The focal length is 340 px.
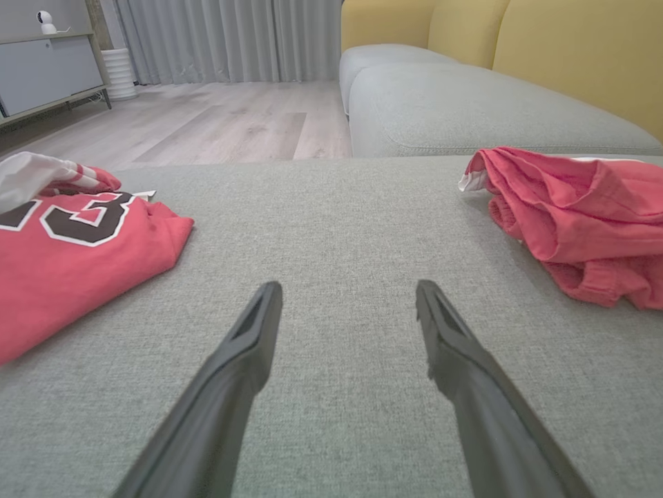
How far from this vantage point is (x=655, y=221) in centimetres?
16.2

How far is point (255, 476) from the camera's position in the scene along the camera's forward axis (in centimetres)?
12.9

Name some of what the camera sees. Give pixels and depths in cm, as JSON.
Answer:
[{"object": "jersey", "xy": [51, 256], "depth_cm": 19.6}, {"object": "garment", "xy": [623, 221], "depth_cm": 16.6}]

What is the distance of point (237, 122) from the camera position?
6.826ft

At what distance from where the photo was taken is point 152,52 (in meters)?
3.31

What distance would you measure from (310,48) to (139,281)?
11.908 ft

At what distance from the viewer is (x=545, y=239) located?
18.1 centimetres

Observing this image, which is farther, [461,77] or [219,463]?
[461,77]

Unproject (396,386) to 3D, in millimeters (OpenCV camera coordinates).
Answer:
(30, 64, 152)

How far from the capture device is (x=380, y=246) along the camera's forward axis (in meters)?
0.24

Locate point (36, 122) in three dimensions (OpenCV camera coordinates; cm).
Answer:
(-195.0, -83.9, 227.2)

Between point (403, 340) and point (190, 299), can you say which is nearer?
point (403, 340)

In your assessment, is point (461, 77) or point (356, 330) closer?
point (356, 330)

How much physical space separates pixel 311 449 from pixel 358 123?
101.3cm

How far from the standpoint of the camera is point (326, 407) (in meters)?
0.15

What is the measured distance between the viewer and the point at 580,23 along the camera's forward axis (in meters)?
0.90

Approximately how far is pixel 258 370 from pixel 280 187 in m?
0.28

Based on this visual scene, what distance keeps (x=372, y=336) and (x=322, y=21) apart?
3.69 meters
